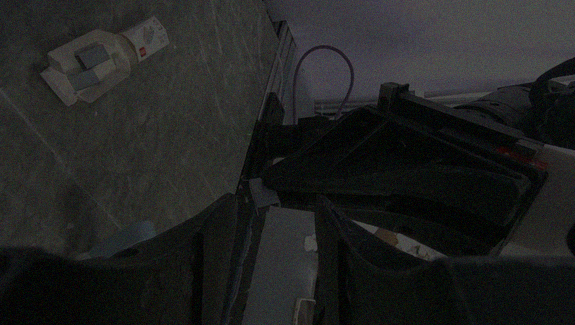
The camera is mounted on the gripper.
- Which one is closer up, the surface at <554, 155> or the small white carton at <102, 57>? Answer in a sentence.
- Between the small white carton at <102, 57> and the surface at <554, 155>, the nearer to the camera turns out to be the surface at <554, 155>.
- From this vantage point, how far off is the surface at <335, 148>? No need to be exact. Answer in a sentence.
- From where the picture was taken, the surface at <335, 148> is about 18 cm away.
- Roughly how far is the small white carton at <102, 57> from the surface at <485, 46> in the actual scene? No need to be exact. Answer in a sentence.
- The vector from the small white carton at <102, 57> to the surface at <485, 46> has a length of 72 cm.
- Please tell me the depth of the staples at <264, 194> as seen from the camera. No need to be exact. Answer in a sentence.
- The range from the camera to the staples at <264, 194> is 16 cm.
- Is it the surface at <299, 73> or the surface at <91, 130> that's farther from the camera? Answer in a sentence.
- Of the surface at <299, 73> and the surface at <91, 130>, the one sitting further away is the surface at <299, 73>.
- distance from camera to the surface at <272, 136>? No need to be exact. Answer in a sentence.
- From the lens, the surface at <272, 136> is about 54 cm away.
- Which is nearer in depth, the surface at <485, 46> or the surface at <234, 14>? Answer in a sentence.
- Of the surface at <485, 46> and the surface at <234, 14>, the one in front from the camera's view is the surface at <234, 14>.
